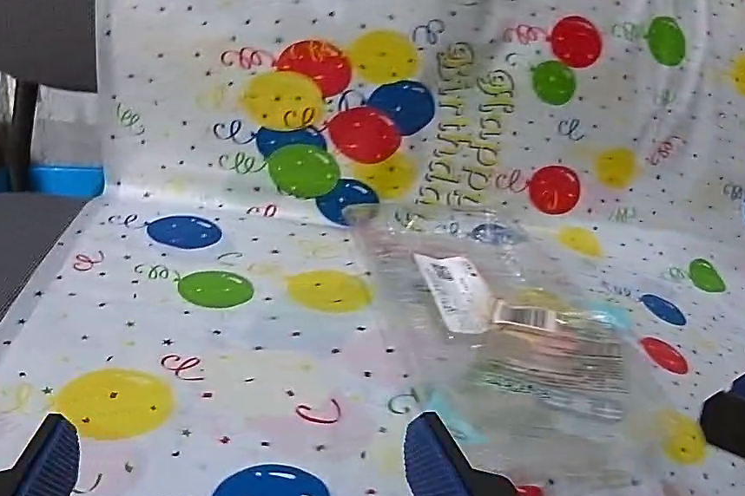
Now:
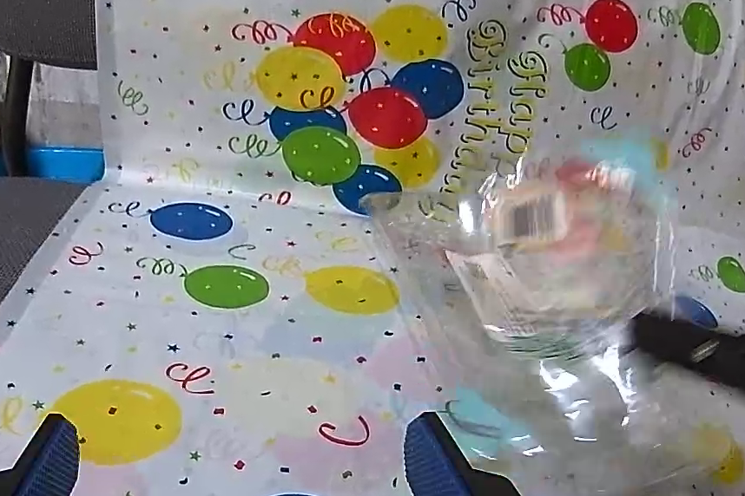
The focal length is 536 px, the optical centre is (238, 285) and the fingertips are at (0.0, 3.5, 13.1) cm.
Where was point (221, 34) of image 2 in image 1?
[211, 60]
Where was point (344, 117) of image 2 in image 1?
[324, 135]
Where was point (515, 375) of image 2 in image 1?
[474, 364]
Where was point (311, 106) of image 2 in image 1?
[293, 125]
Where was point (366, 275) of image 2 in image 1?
[343, 278]
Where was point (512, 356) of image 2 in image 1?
[471, 347]
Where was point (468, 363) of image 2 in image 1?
[431, 353]
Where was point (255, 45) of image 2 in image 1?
[242, 70]
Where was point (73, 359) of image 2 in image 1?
[78, 351]
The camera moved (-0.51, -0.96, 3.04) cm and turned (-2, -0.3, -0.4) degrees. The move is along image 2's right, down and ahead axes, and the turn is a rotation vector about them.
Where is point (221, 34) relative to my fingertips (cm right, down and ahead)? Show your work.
Same point in image 1: (211, 60)
Lens distortion: too large to triangulate
Depth by eye: about 31.6 cm
Right of the camera: about -1.1 cm
Down from the camera: about -16.1 cm
From the fingertips = (right, down, depth) - fingertips = (-1.1, -16.1, 31.6) - (0.0, 3.5, 13.1) = (-1.1, -19.6, 18.5) cm
Is that point where the fingertips would close? no
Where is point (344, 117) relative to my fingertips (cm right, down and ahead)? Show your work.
Same point in image 1: (324, 135)
Lens distortion: too large to triangulate
Depth by eye: about 33.8 cm
Right of the camera: about 7.0 cm
Down from the camera: about -11.1 cm
From the fingertips = (right, down, depth) - fingertips = (7.0, -11.1, 33.8) - (0.0, 3.5, 13.1) = (7.0, -14.6, 20.7) cm
Is that point where the fingertips would close? no
